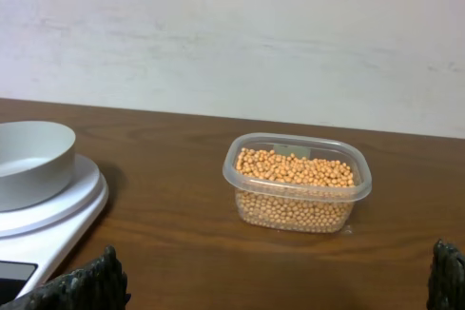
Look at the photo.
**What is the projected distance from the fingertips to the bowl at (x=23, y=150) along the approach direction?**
about 0.248 m

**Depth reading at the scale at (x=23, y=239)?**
about 0.278 m

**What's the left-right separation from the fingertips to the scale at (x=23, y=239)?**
0.227 m left

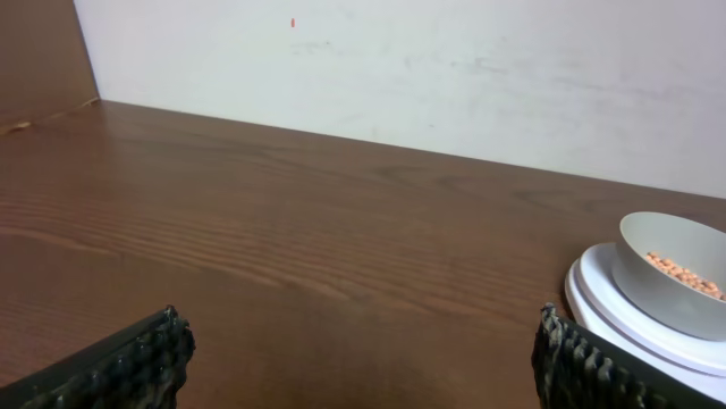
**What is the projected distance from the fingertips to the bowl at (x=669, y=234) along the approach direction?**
about 0.220 m

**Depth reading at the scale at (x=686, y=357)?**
about 0.268 m

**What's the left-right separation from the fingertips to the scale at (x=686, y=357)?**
0.237 m right

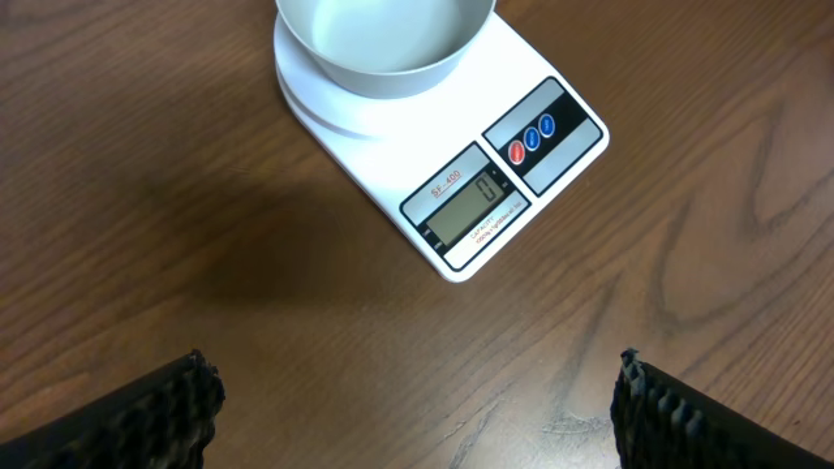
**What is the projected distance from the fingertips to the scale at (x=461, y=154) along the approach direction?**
about 0.195 m

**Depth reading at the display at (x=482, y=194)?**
about 0.269 m

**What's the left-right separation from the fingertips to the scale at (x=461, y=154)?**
0.027 m right

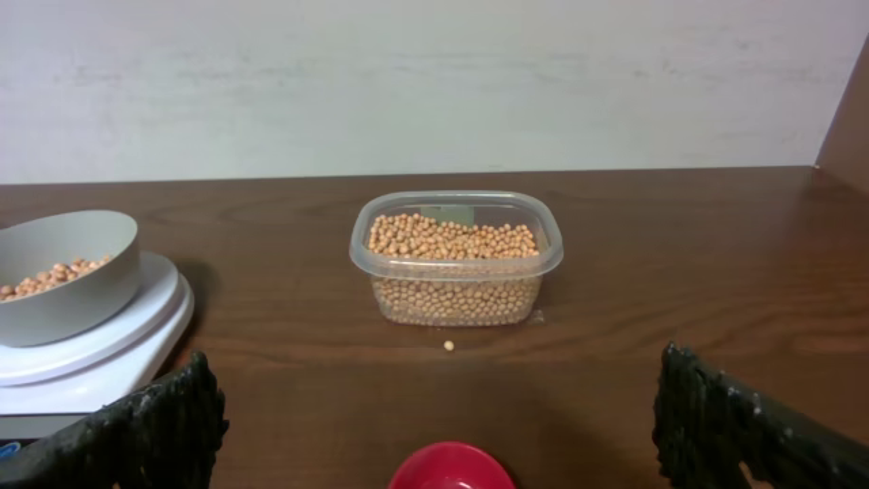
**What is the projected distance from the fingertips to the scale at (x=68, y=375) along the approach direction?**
about 0.150 m

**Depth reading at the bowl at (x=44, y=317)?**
about 0.268 m

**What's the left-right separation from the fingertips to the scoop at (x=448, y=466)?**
0.009 m right

